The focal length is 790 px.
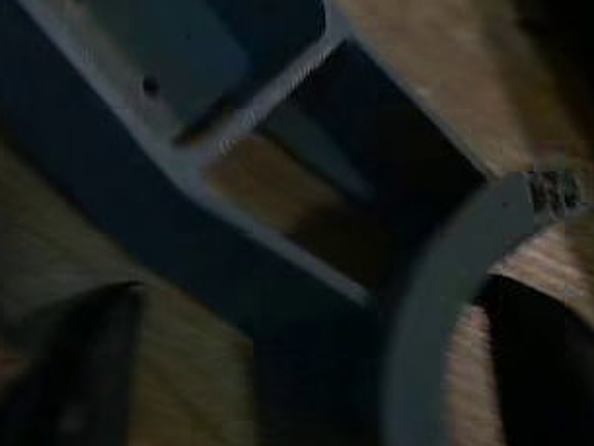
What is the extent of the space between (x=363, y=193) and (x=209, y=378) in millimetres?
48

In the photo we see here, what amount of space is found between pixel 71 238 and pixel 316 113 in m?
0.049

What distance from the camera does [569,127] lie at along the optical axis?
0.551ft

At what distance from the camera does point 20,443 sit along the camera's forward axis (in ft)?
0.240

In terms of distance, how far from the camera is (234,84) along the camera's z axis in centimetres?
13.2

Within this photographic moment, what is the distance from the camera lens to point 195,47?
0.131 metres

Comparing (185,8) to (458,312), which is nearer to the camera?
(458,312)

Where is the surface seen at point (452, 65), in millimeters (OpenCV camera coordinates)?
(32, -33, 168)

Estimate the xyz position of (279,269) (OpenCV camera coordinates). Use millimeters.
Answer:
(-2, 6, 104)

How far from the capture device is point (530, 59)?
0.578ft

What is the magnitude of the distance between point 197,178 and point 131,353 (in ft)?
0.078

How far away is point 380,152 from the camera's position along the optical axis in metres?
0.140

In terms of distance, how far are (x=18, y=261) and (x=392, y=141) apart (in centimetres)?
6.5

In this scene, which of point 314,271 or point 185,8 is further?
point 185,8

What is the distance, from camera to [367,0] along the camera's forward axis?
0.558 feet

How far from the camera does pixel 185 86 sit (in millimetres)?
127

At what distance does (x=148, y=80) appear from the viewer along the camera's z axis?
0.124 metres

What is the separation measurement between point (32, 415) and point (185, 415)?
0.119 feet

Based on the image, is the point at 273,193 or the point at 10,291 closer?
the point at 10,291

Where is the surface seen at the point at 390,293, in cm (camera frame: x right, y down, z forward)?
(1.2, 0.9, 10.2)

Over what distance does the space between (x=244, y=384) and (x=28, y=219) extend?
39 mm
